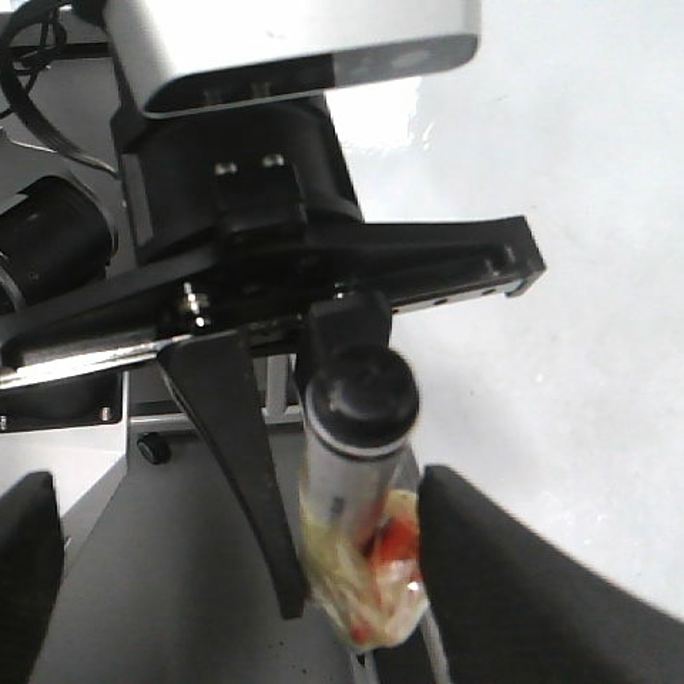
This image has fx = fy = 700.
> Compute the distance along the gripper's forward axis from the finger tips to the board at pixel (599, 143).
The board at pixel (599, 143): 270 millimeters.
> by how far is the board at pixel (599, 143) above or below the gripper axis in the wrist cam image
The board at pixel (599, 143) is 32 millimeters up.
> Is the board at pixel (599, 143) left or right of the robot hand?
Right, that's it.
